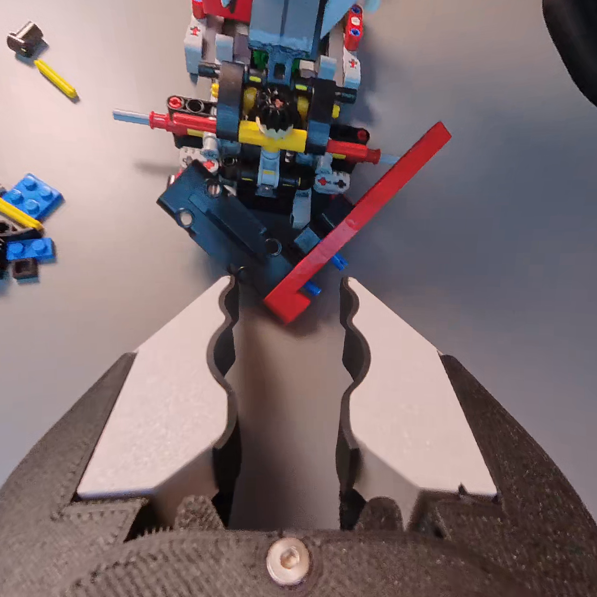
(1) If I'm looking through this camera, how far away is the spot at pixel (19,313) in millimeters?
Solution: The spot at pixel (19,313) sits 141 mm from the camera.
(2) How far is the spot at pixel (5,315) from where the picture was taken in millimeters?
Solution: The spot at pixel (5,315) lies at roughly 140 mm from the camera.
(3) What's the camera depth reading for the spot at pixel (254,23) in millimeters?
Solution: The estimated depth of the spot at pixel (254,23) from the camera is 122 mm.
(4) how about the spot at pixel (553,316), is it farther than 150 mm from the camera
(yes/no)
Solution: yes
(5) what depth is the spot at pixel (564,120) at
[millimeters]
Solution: The spot at pixel (564,120) is at a depth of 237 mm.
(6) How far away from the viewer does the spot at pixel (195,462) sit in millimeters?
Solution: The camera sees the spot at pixel (195,462) at a depth of 65 mm.
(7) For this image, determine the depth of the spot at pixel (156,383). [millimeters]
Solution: From where the picture was taken, the spot at pixel (156,383) is about 82 mm away.
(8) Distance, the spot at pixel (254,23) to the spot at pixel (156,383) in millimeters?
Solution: A string stretched from the spot at pixel (254,23) to the spot at pixel (156,383) would measure 117 mm.
